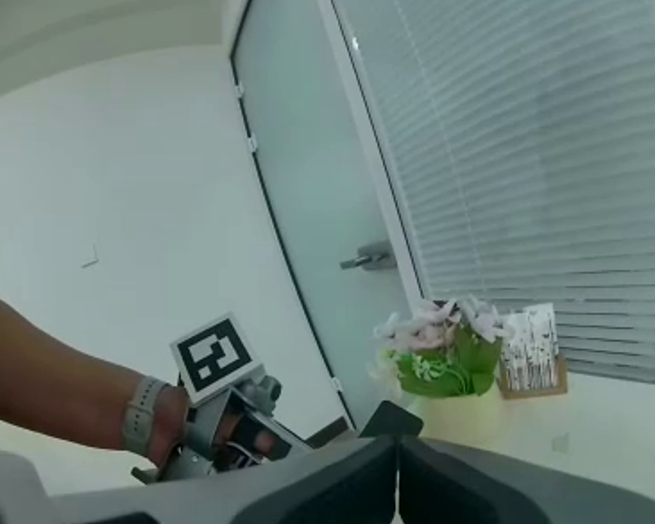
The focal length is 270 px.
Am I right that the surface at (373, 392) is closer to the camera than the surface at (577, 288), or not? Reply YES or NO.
NO

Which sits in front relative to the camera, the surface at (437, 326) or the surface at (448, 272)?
The surface at (437, 326)

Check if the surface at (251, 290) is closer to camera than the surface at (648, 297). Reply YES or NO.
NO

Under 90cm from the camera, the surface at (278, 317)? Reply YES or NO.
NO

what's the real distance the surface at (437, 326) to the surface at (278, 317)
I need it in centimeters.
123.6cm

